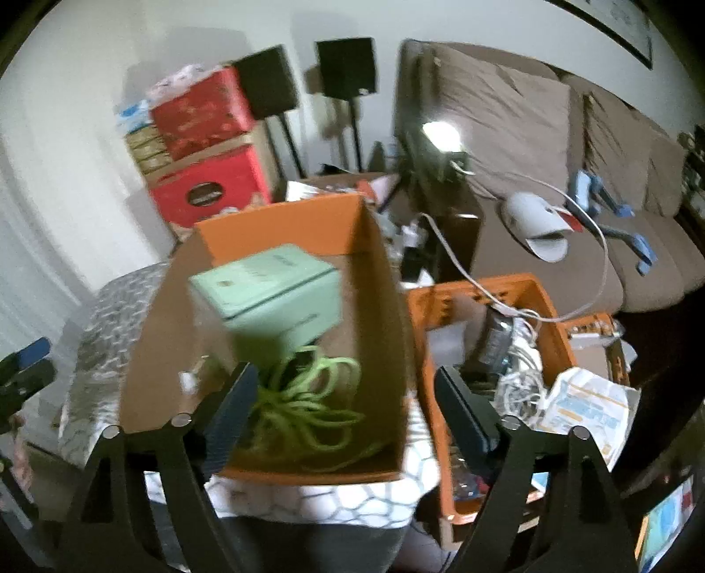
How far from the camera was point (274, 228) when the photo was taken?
0.35 m

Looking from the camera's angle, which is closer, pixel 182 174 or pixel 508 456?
pixel 508 456

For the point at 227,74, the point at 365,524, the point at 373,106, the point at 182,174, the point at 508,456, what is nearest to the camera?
the point at 508,456

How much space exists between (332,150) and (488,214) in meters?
0.73

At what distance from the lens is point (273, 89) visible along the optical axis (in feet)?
2.00

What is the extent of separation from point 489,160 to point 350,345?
29.96 inches

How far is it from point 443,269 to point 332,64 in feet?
2.42

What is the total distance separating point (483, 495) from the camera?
23.1cm

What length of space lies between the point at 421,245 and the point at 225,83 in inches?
26.24

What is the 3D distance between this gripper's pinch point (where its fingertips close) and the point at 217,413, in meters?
0.07

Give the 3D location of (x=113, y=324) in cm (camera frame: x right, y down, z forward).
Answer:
(-44.0, 5.8, 37.0)

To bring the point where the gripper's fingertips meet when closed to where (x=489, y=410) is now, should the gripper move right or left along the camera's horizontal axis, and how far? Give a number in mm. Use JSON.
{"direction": "right", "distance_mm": 47}

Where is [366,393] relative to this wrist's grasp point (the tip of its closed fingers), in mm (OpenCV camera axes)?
(19, 61, 124)

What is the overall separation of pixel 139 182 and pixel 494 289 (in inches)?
39.33

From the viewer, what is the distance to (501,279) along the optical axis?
40.0 cm

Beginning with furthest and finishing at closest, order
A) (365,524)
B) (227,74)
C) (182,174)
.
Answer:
(182,174), (227,74), (365,524)

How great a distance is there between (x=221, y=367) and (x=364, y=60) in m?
0.93

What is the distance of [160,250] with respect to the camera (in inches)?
29.75

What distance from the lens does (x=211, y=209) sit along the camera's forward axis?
70.5 centimetres

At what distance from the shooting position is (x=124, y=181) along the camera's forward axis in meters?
0.57

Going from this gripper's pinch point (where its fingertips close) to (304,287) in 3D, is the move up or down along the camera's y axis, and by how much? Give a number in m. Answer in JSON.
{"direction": "up", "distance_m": 0.042}

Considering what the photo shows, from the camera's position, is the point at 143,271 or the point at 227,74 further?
the point at 227,74

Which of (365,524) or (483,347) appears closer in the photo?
(365,524)

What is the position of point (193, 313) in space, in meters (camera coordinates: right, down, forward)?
(-0.202, 0.026, 0.319)

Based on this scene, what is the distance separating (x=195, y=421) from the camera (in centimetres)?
6.9

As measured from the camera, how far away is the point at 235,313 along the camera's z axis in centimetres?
19.6

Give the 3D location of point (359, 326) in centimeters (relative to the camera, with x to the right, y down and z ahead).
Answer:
(1.5, 3.8, 30.6)
